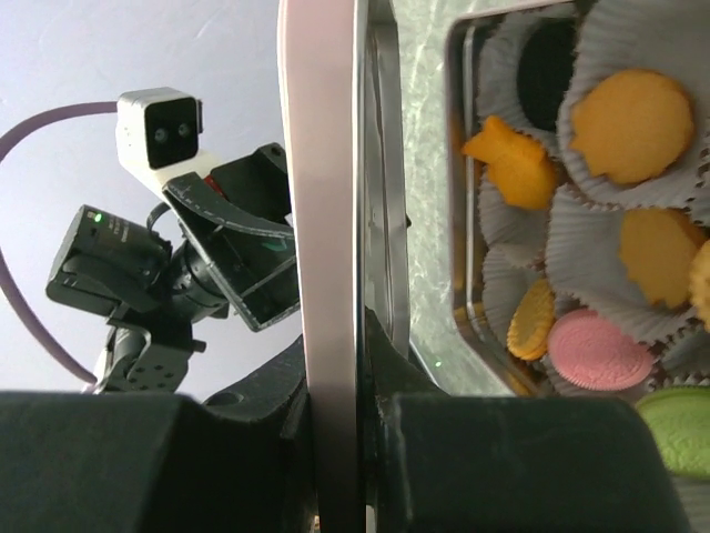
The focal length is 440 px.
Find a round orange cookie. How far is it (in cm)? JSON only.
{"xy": [635, 127], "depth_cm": 15.8}
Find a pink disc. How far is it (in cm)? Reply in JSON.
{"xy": [597, 358], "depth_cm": 19.8}
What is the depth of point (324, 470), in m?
0.082
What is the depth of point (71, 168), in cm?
56.9
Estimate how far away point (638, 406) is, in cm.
16.8
